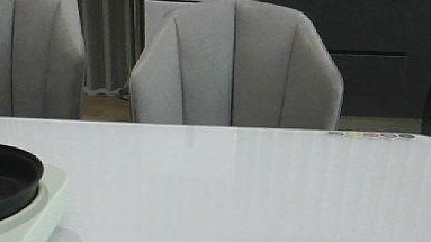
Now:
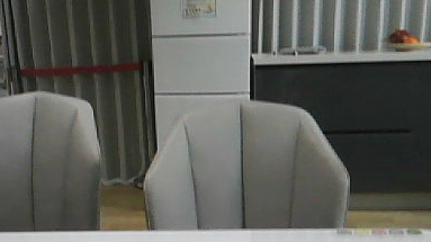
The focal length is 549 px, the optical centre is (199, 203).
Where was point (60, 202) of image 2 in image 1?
[40, 99]
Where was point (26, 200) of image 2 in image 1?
[5, 96]
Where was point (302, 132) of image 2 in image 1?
[298, 34]
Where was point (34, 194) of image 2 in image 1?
[13, 89]
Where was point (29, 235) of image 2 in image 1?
[6, 118]
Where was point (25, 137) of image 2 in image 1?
[4, 27]
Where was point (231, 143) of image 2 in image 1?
[223, 44]
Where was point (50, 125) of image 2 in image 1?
[30, 15]
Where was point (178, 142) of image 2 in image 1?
[167, 38]
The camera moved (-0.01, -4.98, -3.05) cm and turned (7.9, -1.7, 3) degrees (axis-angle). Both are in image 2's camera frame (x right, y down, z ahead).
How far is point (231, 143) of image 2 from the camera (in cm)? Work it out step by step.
In image 1: (223, 44)
Lens distortion: small
With the camera's turn undone = (223, 44) rotated by (-7.9, 1.7, -3) degrees = (232, 122)
Disparity in y = 122 - 143 = -21 px
Pixels from centre = 122 - 203 = -81 px
Depth = (focal length * move down - pixels from centre * move ahead) / disparity = (549 * (-4.98) - (-81) * (-3.05)) / (-21) = (-2734.02 - 247.05) / (-21) = -2981.07 / (-21) = 142.0 cm
